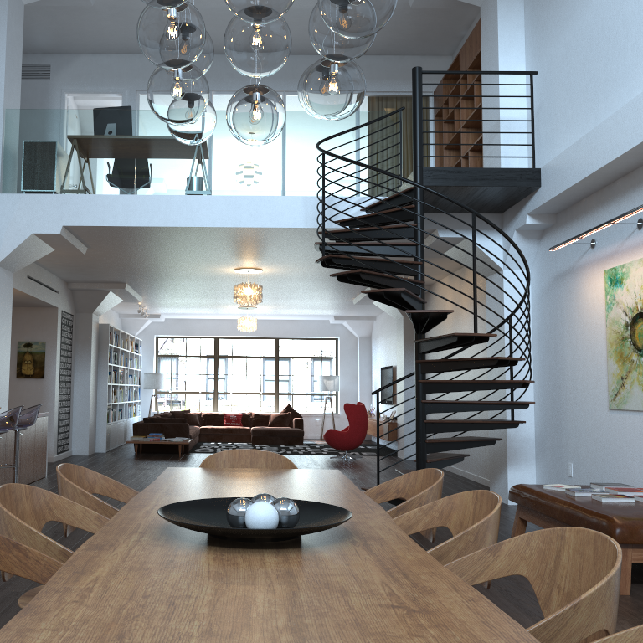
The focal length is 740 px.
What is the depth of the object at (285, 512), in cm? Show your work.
Opposite edges: (285, 497), (285, 528)
Real size ~ 9.2 cm
Size in the image = 528 - 497 = 31 px
Distance from the camera = focal length * real size / size in the image = 740 * 9.2 / 31 = 219.6 cm
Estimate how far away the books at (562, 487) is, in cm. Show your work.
Opposite edges: (542, 486), (582, 488)
Real size ~ 30.5 cm
Size in the image = sqrt((582 - 542)**2 + (488 - 486)**2) = 40 px
Distance from the camera = focal length * real size / size in the image = 740 * 30.5 / 40 = 564.2 cm
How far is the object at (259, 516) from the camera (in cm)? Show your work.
Opposite edges: (245, 516), (278, 515)
Real size ~ 9.8 cm
Size in the image = sqrt((278 - 245)**2 + (516 - 515)**2) = 33 px
Distance from the camera = focal length * real size / size in the image = 740 * 9.8 / 33 = 219.8 cm
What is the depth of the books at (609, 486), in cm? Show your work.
Opposite edges: (590, 486), (634, 486)
Real size ~ 33.7 cm
Size in the image = 634 - 590 = 44 px
Distance from the camera = focal length * real size / size in the image = 740 * 33.7 / 44 = 566.8 cm
